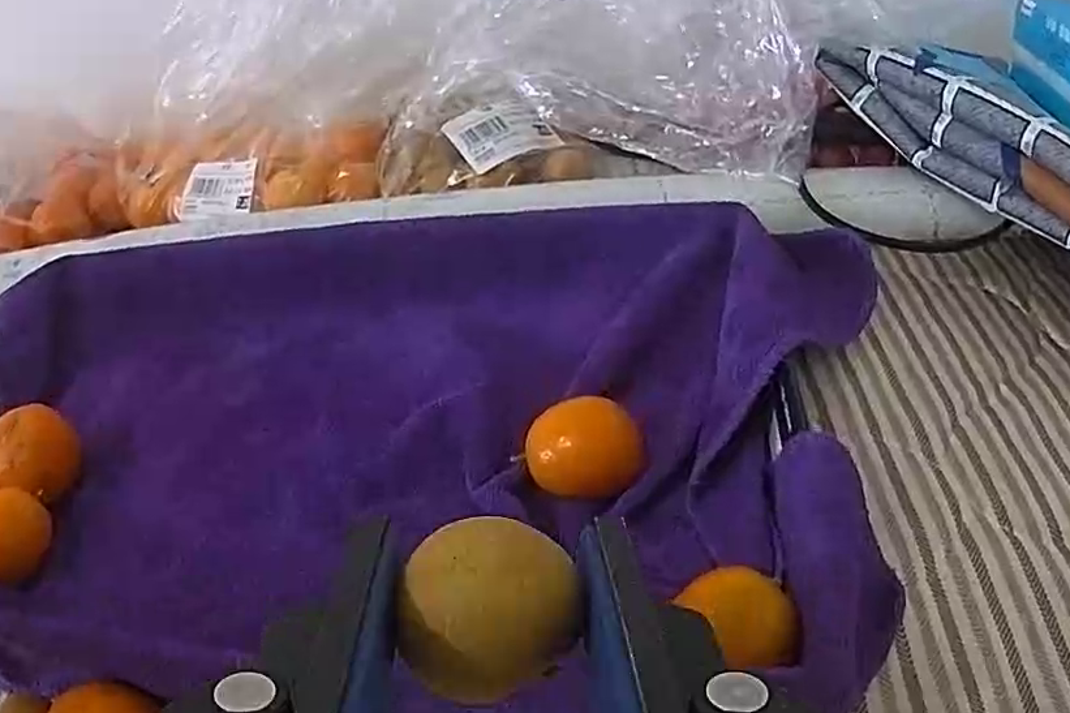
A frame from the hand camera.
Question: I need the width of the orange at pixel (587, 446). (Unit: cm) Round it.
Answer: My estimate is 4 centimeters.

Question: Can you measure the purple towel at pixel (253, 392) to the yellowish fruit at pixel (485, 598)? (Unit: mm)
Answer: Straight line: 223 millimeters.

